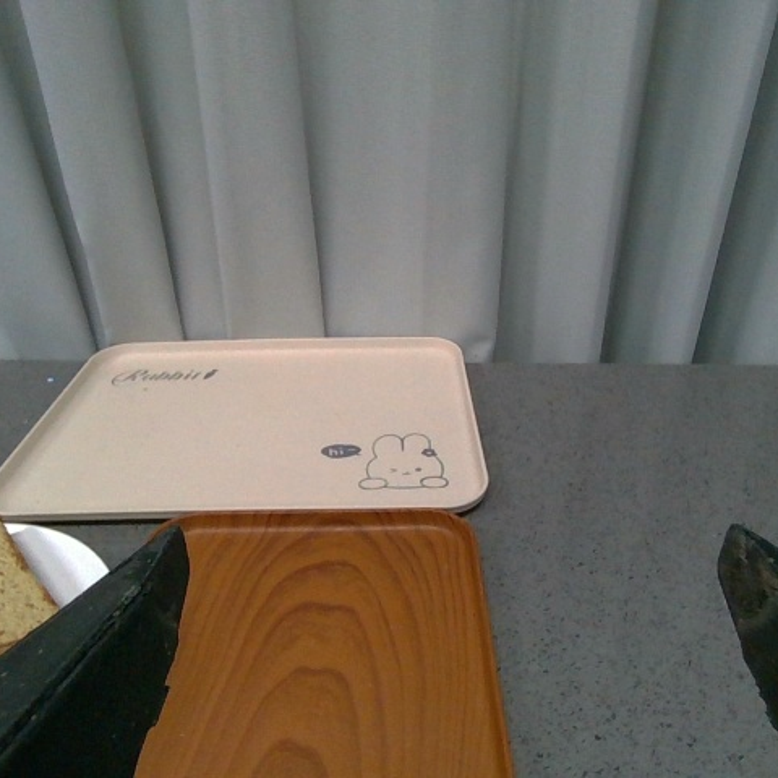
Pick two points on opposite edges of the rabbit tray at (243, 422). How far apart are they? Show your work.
True size ≈ 37.9 cm
Edges: (28, 433), (475, 422)
Size in the image = √((475 − 28)² + (433 − 422)²) = 447 px
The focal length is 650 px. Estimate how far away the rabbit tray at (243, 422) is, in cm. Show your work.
Distance from the camera = focal length × true size ÷ size in the image = 650 × 37.9 ÷ 447 = 55.1 cm
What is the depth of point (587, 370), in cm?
63.8
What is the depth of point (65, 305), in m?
0.65
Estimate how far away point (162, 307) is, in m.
0.65
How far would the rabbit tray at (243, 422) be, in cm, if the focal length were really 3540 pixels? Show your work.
Distance from the camera = focal length × true size ÷ size in the image = 3540 × 37.9 ÷ 447 = 300.1 cm
